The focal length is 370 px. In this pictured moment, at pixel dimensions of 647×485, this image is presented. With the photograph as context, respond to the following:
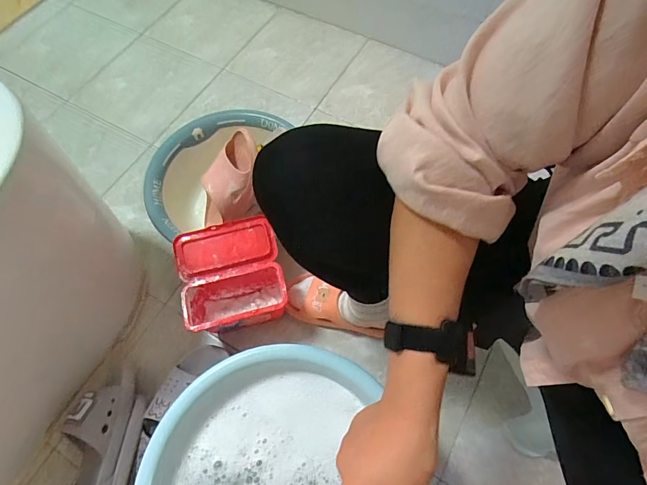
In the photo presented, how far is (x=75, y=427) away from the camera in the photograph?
60.7cm

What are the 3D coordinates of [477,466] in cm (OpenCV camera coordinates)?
(26.9, 39.3, 65.5)

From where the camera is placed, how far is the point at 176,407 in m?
0.498

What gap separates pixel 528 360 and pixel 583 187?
0.221 meters

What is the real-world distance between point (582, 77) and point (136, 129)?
110.8cm

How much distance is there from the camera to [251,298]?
2.524 feet

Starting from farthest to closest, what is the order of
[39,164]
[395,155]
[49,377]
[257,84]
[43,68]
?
[43,68], [257,84], [49,377], [39,164], [395,155]

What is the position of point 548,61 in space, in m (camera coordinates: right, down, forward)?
(0.125, -0.101, 0.208)

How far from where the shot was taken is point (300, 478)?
0.484m

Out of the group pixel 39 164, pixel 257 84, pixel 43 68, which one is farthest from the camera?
pixel 43 68

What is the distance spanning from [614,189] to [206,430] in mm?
526

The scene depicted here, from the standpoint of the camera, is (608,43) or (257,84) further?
(257,84)

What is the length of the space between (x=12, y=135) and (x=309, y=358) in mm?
491

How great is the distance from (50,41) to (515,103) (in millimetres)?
1678

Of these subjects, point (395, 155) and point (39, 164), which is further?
point (39, 164)

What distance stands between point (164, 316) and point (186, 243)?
182 millimetres

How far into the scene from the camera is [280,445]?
503mm

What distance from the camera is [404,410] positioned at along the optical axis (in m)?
0.303

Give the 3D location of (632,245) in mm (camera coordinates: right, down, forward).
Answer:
(136, 1, 164)

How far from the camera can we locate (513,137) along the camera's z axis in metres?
0.252

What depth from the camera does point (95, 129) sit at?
1.032 m

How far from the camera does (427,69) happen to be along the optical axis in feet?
3.661

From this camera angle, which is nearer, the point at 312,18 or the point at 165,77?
the point at 165,77
